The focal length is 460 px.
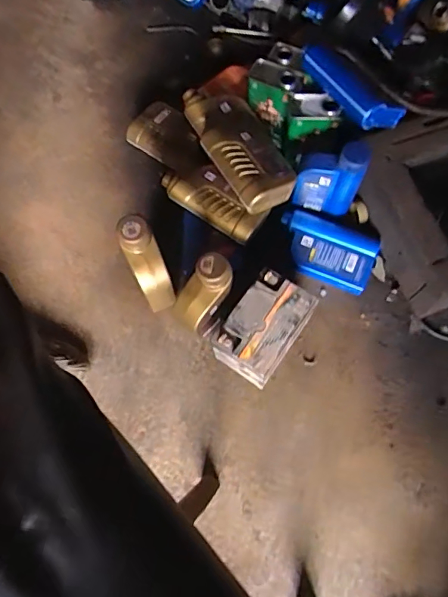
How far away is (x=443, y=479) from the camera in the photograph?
88.9 centimetres

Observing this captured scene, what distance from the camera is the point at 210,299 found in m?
0.822

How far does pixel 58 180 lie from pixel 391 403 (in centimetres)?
91.3

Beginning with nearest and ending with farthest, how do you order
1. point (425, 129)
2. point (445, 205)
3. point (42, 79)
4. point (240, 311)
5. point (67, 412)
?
point (67, 412)
point (240, 311)
point (425, 129)
point (445, 205)
point (42, 79)

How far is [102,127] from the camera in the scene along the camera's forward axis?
118.0 cm

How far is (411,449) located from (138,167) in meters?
0.891

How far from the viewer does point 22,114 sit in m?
1.207

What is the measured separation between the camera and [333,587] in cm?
82.8

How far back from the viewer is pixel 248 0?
1.108 m

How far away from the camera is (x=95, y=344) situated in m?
0.993

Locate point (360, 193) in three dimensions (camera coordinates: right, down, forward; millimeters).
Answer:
(317, -243, 1059)

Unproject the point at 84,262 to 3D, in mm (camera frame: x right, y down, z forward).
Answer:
(-321, -83, 1053)

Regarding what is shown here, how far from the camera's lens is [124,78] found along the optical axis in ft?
4.118

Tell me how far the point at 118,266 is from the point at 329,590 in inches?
30.02

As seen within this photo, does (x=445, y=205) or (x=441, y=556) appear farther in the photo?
(x=445, y=205)

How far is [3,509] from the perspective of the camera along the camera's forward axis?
334 millimetres

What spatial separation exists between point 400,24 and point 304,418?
0.978 metres

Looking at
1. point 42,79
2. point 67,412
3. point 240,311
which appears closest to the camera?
point 67,412

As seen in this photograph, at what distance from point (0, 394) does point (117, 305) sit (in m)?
0.628

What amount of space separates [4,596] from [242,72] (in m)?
1.125

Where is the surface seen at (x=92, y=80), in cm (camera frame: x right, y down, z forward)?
(-36.4, -60.1, 125.9)

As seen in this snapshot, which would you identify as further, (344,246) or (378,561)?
(344,246)

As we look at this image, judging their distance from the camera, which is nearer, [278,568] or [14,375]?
[14,375]
